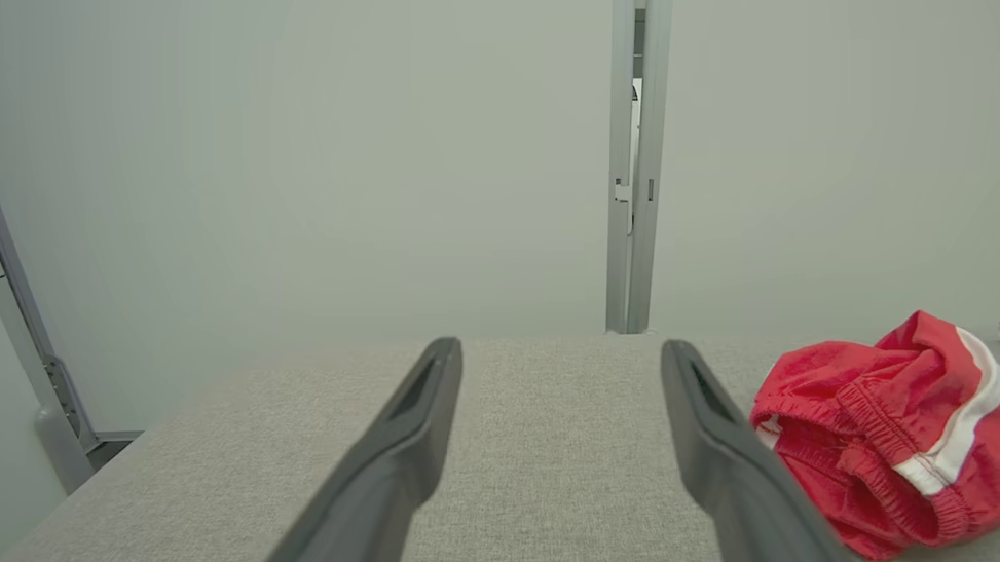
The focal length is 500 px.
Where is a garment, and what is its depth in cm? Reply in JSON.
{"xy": [905, 437], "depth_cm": 25.8}
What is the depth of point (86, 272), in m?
0.824
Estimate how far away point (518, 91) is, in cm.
74.4
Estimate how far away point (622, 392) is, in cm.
43.0
